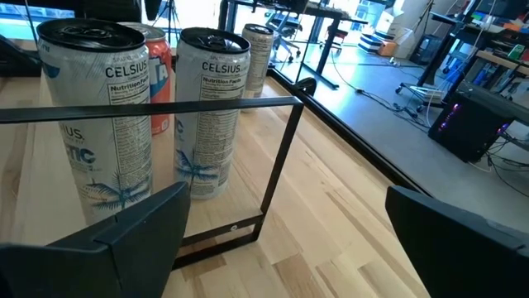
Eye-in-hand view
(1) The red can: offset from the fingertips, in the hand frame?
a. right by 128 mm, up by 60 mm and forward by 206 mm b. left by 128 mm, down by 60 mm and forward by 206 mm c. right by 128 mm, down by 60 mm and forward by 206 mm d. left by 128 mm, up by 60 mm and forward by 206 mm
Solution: d. left by 128 mm, up by 60 mm and forward by 206 mm
